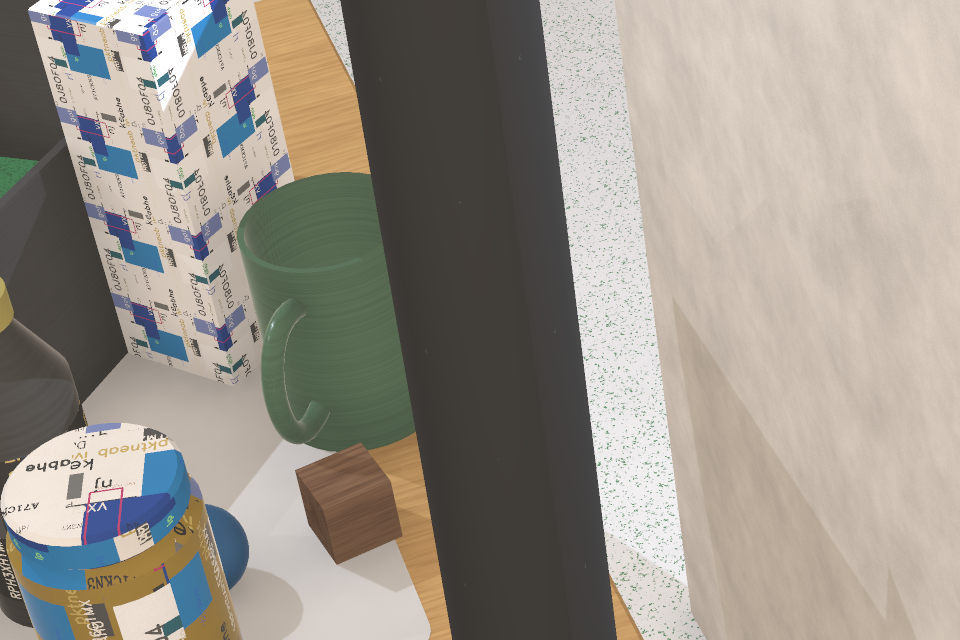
distance from the mug @ <326, 314> to the box @ <169, 164> is roughly 10.0 cm
The distance of point <185, 194> from the block @ <349, 503> is about 16.3 cm.
Relative to the camera, the block @ <349, 503> sits at a depth of 97.4 cm.
In this image, the depth of the mug @ <326, 314> is roughly 100.1 cm.
Judging by eye, point <590, 366> is 207.2 cm from the camera.
Point <17, 242> sits 104.1 cm from the camera.
Of the box @ <169, 164> and point <605, 105>, the lower depth value goes to the box @ <169, 164>.
The jar @ <115, 540> appears at a camera distance of 80.9 cm.
